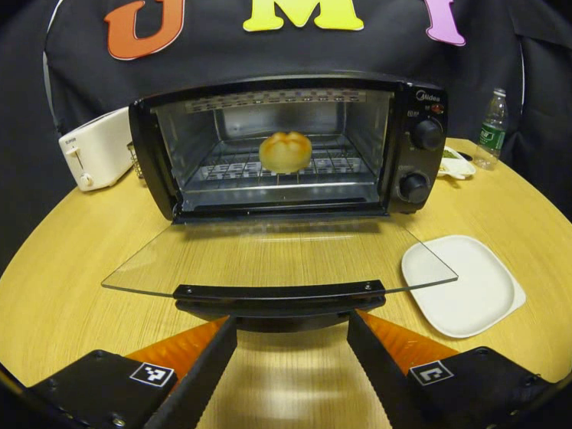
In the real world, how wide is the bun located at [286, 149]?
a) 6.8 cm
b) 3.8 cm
a) 6.8 cm
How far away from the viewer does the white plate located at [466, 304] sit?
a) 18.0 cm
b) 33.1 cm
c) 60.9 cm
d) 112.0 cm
a) 18.0 cm
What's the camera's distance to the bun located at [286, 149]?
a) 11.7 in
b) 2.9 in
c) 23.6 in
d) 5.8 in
a) 11.7 in
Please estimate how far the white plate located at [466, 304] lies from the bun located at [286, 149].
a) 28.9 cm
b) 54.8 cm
a) 28.9 cm
